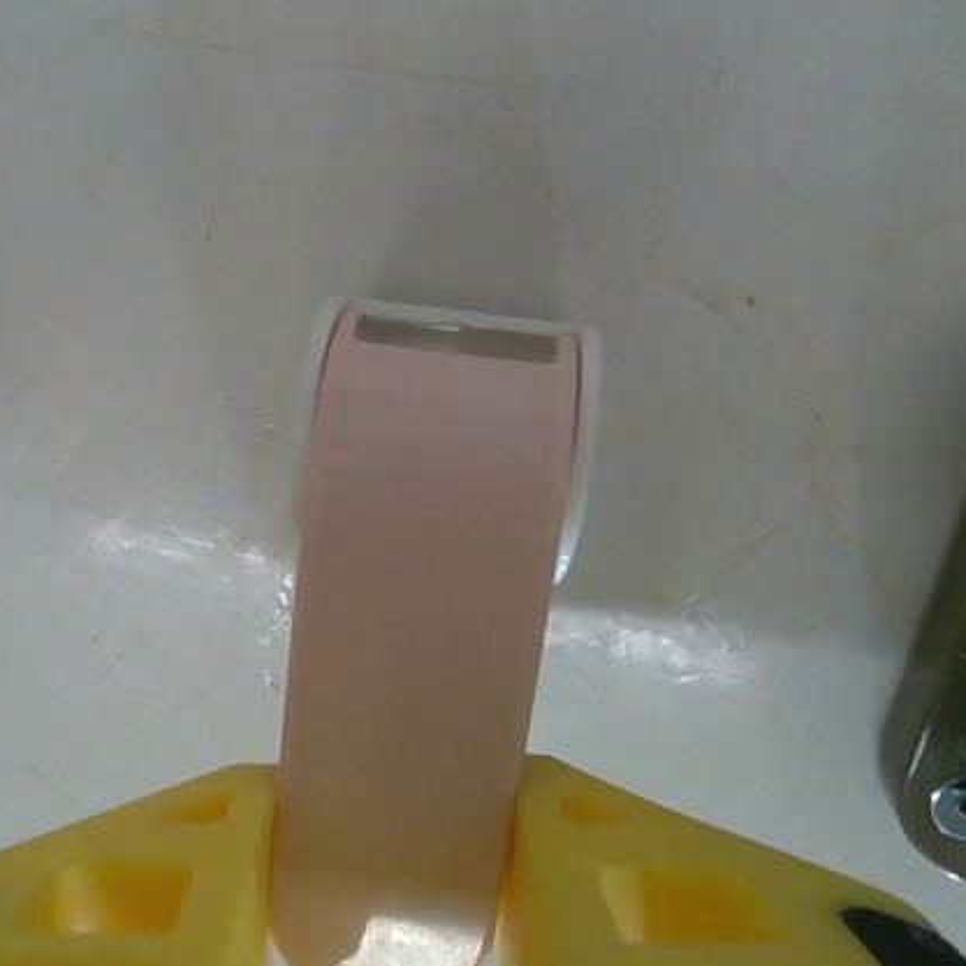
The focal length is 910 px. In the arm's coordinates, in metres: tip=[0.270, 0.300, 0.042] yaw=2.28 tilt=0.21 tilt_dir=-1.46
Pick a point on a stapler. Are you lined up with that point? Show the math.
Stapler: at (420, 598)
Where the gripper would land: (393, 807)
Error right in the image ≈ 0.003 m
Error up in the image ≈ 0.028 m
Image right, in the arm's axes = (cos(yaw), sin(yaw)) = (cos(2.28), sin(2.28)) = (-0.651, 0.759)
Image up, in the arm's axes = (-sin(yaw), cos(yaw)) = (-0.759, -0.651)
Move = error right * image right + error up * image up = 0.003 * (-0.651, 0.759) + 0.028 * (-0.759, -0.651) = (-0.023, -0.016) m
Goal = tip + move = (0.270, 0.300) + (-0.023, -0.016) = (0.247, 0.284) m
Length of the move = sqrt((-0.023)^2 + (-0.016)^2) = 0.028 m
Lined up (within 0.02 m)? 0.028 >= 0.02, so no
